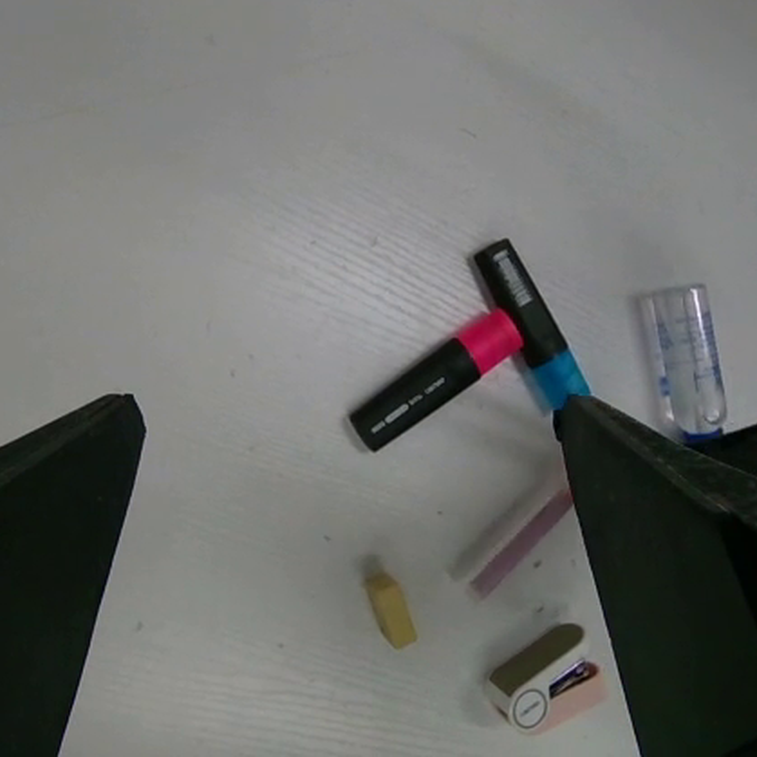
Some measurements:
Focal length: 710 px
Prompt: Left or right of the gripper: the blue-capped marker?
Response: Measured against the claw, the blue-capped marker lies right.

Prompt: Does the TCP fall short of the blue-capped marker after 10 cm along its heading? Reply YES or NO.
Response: YES

